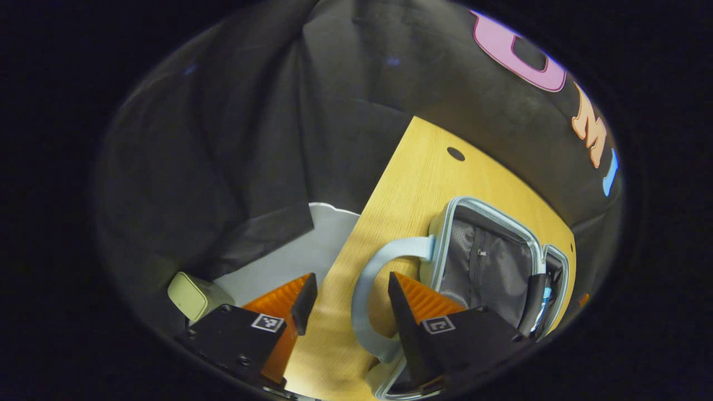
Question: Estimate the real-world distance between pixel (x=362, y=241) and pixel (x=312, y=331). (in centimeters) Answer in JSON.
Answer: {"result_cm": 13.5}

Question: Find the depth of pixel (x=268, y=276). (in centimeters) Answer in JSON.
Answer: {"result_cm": 63.5}

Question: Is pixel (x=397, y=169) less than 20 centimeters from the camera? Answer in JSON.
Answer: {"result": false}

